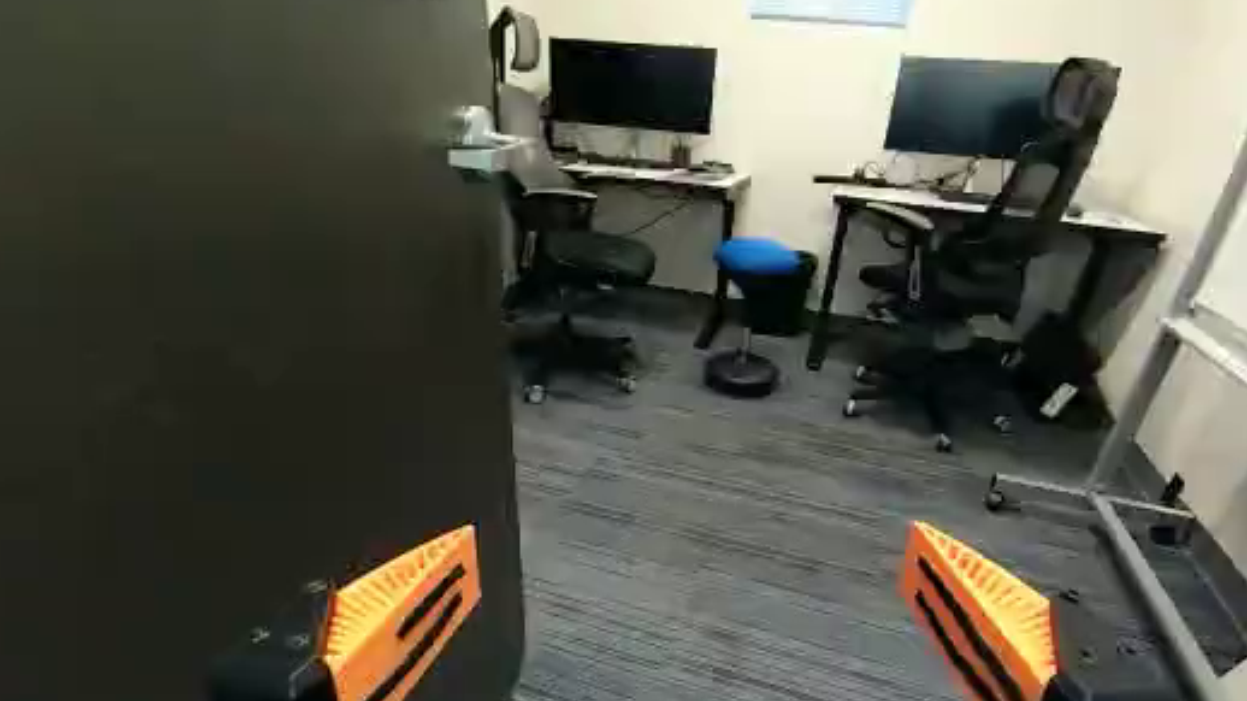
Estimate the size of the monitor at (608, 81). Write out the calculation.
Actual span ≈ 78.0 cm
Endpoints: (552, 77), (710, 91)
Span in the image = √((710 - 552)² + (91 - 77)²) = 159 px
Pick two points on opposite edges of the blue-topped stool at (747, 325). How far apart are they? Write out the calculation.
Actual span ≈ 61.9 cm
Endpoints: (736, 393), (762, 239)
Span in the image = √((762 - 736)² + (393 - 239)²) = 156 px
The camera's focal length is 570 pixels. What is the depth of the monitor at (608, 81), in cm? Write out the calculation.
Distance = focal length × actual span / span in the image = 570 × 78.0 / 159 = 279.6 cm
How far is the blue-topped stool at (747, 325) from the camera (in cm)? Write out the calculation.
Distance = focal length × actual span / span in the image = 570 × 61.9 / 156 = 226.2 cm
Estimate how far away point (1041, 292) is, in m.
2.746
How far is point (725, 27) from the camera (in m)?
2.680
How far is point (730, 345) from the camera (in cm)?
292.7
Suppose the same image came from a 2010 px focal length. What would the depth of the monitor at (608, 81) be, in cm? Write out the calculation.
Distance = focal length × actual span / span in the image = 2010 × 78.0 / 159 = 986.0 cm
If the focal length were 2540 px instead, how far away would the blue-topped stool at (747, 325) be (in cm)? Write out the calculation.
Distance = focal length × actual span / span in the image = 2540 × 61.9 / 156 = 1007.9 cm
